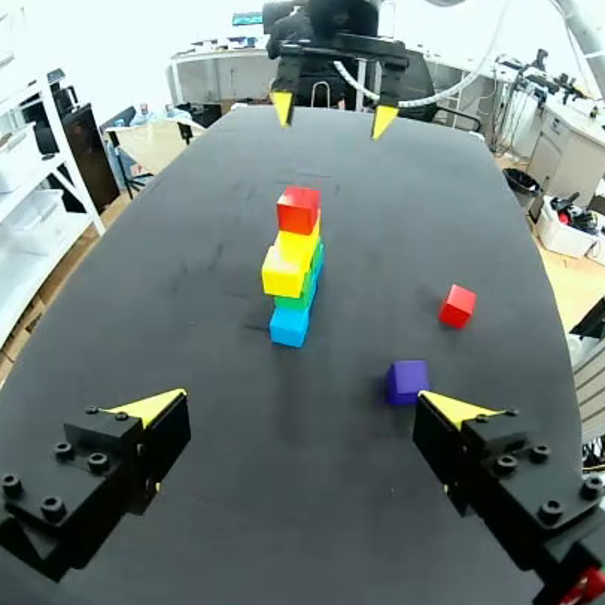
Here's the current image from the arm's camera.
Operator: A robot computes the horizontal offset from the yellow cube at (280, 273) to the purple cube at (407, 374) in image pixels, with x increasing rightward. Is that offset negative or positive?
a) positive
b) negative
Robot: a) positive
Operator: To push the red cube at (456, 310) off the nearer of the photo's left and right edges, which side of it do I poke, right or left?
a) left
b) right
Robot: a) left
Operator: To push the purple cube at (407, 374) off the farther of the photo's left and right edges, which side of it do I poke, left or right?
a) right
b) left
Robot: a) right
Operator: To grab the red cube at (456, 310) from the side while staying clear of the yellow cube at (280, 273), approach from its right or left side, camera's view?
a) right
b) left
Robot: a) right
